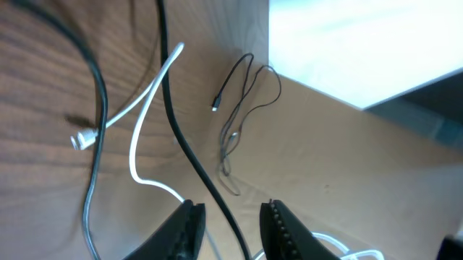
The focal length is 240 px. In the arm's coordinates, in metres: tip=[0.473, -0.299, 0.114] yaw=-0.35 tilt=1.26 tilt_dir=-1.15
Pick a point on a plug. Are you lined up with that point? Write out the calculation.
Plug: at (84, 138)
Where the gripper would land, going straight down: (3, 100)
Error right in the image ≈ 0.002 m
Error up in the image ≈ -0.059 m
Image right, in the arm's axes = (cos(yaw), sin(yaw)) = (cos(-0.35), sin(-0.35)) = (0.939, -0.343)
Image up, in the arm's axes = (-sin(yaw), cos(yaw)) = (0.343, 0.939)
Move = error right · image right + error up · image up = 0.002 · (0.939, -0.343) + (-0.059) · (0.343, 0.939) = (-0.018, -0.056) m
New position = tip + move = (0.473, -0.299) + (-0.018, -0.056) = (0.455, -0.355) m
Distance to move = √((-0.018)² + (-0.056)²) = 0.059 m
Lined up (within 0.02 m)? 0.059 ≥ 0.02, so no
